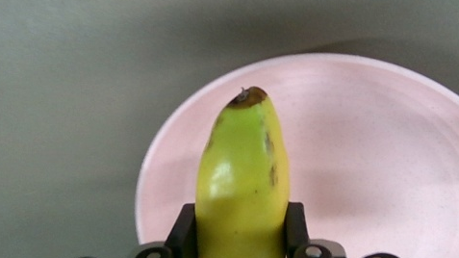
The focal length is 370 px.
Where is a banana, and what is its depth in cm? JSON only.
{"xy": [242, 184], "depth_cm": 13.5}
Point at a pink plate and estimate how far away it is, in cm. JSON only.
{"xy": [402, 171], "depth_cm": 19.3}
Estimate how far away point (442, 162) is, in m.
0.186
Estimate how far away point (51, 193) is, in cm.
24.0
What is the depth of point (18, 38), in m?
0.211
